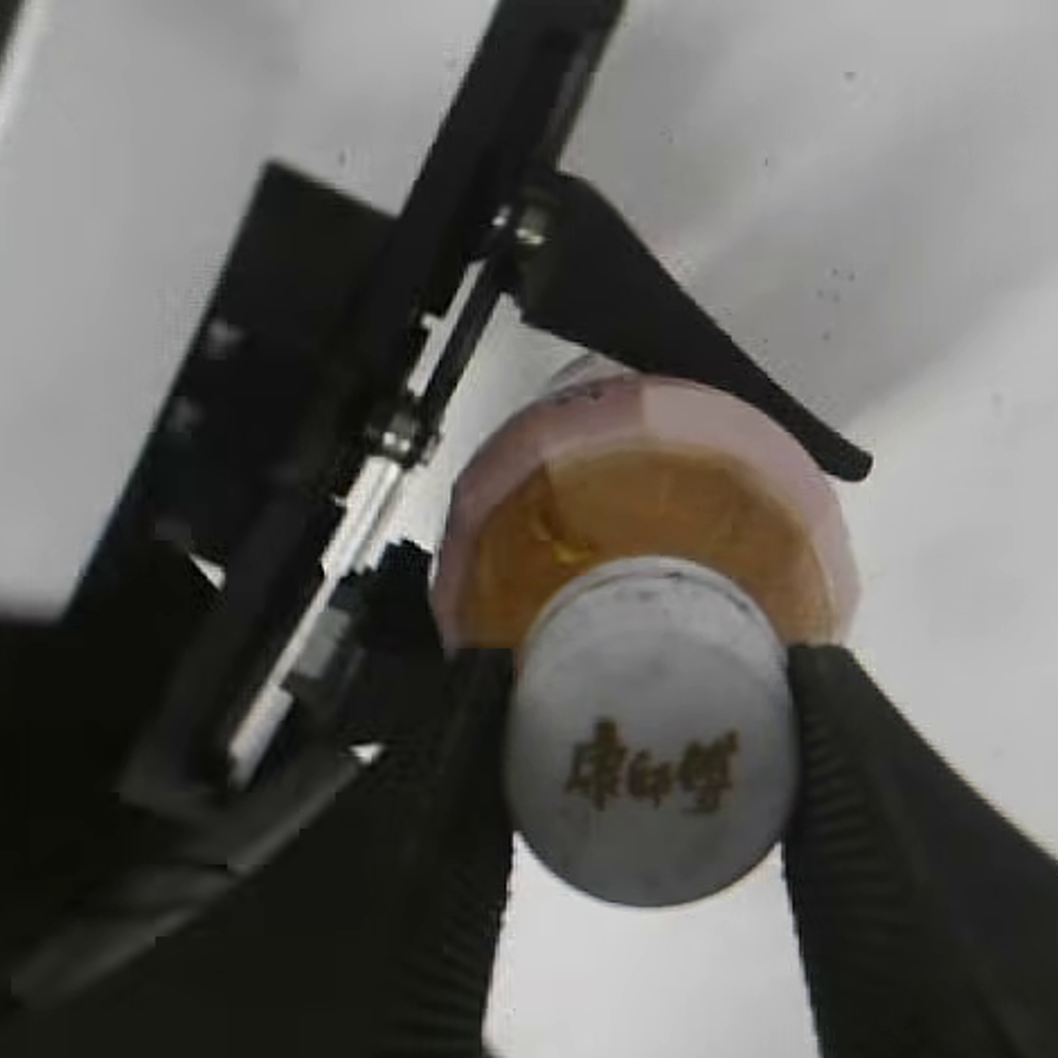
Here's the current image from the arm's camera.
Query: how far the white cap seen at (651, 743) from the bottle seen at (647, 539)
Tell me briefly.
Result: Roughly 4.2 centimeters.
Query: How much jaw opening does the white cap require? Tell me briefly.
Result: 2.6 centimeters
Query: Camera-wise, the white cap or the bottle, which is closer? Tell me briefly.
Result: Looks like the white cap.
